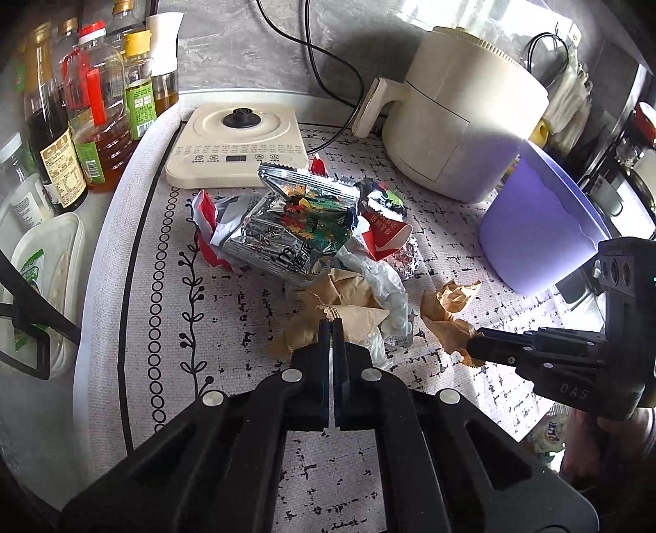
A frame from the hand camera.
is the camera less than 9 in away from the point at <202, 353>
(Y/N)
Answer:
Y
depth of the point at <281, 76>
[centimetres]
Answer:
34.8 cm
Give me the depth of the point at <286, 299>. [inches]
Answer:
8.2 in
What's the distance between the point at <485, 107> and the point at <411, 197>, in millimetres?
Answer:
176 mm
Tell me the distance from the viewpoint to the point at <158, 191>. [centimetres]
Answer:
24.0 cm
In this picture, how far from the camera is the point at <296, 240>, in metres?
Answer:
0.170 m
